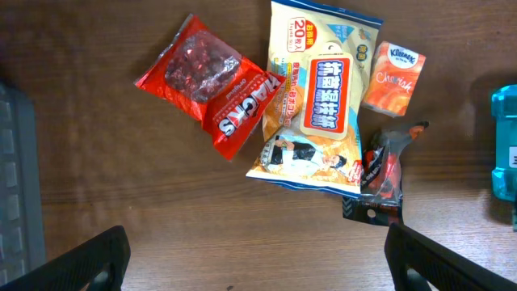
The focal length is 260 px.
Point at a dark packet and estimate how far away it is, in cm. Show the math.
Pixel: (374, 209)
Edge pixels: (369, 223), (394, 128)
Apparent size = √((394 - 369)² + (223 - 128)²) = 98 px
Real size ≈ 11.8 cm
Distance from the camera = focal length · real size / apparent size = 260 · 11.8 / 98 = 31.3 cm
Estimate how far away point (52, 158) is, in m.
0.340
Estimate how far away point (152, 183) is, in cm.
33.8
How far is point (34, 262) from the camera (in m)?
0.323
